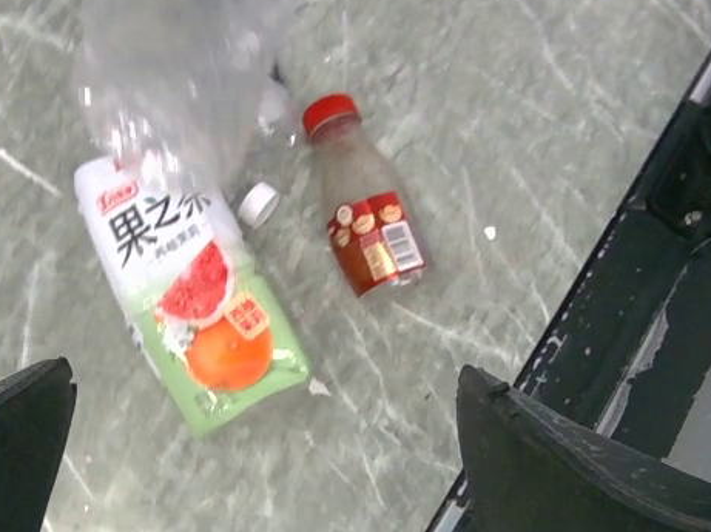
Query: Looking at the gripper camera image, is the bottle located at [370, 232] narrower than 8 cm? Write 1 for yes and 0 for no.
Result: 1
Query: To get to the bottle, must the white cap located at [261, 198] move right or left in the picture?
Result: right
